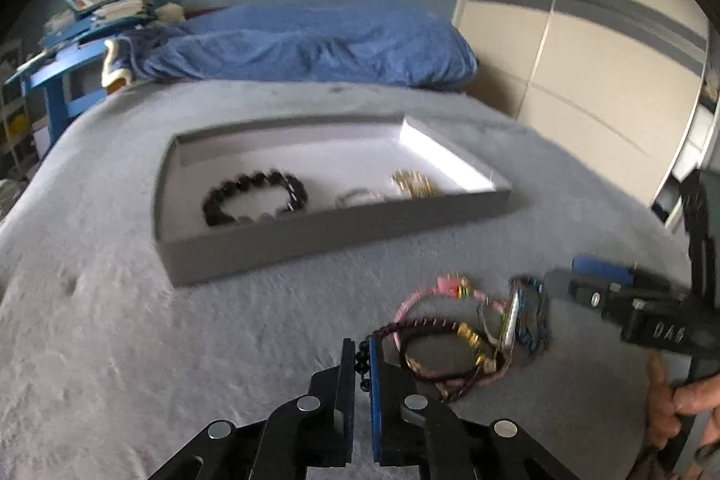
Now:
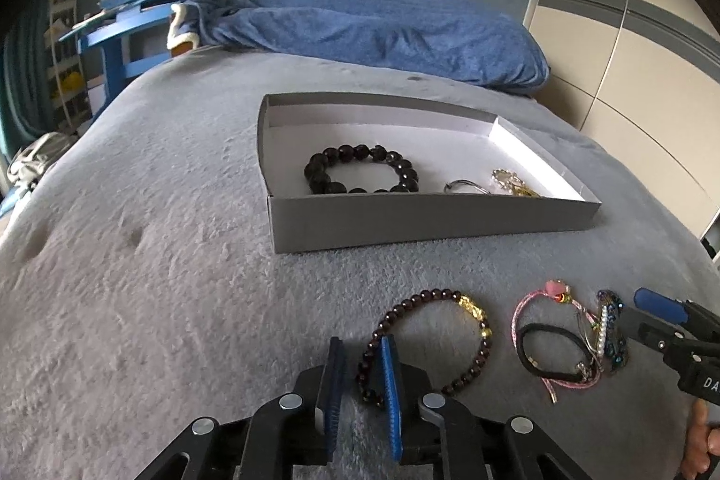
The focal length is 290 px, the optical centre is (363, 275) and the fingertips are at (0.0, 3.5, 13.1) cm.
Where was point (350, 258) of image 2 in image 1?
[235, 284]
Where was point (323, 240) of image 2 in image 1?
[211, 271]
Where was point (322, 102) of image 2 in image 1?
[230, 133]
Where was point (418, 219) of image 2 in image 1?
[301, 238]
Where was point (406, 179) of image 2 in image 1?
[295, 200]
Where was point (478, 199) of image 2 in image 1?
[363, 209]
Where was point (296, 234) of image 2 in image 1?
[185, 270]
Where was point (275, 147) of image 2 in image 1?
[181, 186]
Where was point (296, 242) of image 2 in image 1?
[186, 276]
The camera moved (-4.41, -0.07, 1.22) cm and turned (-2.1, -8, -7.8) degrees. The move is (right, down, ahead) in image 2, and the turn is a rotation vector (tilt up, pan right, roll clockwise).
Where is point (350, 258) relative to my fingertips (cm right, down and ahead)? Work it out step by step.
Match in image 1: (235, 284)
Lens distortion: too large to triangulate
Depth by eye ≈ 15.2 cm
Right of the camera = (x − centre x) × depth ÷ focal length = (350 − 363) × 15.2 ÷ 290 = -0.7 cm
Down from the camera = (y − centre y) × depth ÷ focal length = (258 − 275) × 15.2 ÷ 290 = -0.9 cm
From the fingertips = (right, down, depth) − fingertips = (-0.7, -0.9, 15.2) − (0.0, 3.5, 13.1) = (-0.7, -4.4, 2.1) cm
Would the fingertips close on that exact spot? no
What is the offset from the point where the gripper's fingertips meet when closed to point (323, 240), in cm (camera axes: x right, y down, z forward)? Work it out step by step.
Match in image 1: (211, 271)
Lens distortion: too large to triangulate
Depth by eye ≈ 14.6 cm
Right of the camera = (x − centre x) × depth ÷ focal length = (323 − 363) × 14.6 ÷ 290 = -2.0 cm
Down from the camera = (y − centre y) × depth ÷ focal length = (240 − 275) × 14.6 ÷ 290 = -1.8 cm
From the fingertips = (right, down, depth) − fingertips = (-2.0, -1.8, 14.6) − (0.0, 3.5, 13.1) = (-2.0, -5.3, 1.5) cm
Would the fingertips close on that exact spot? no
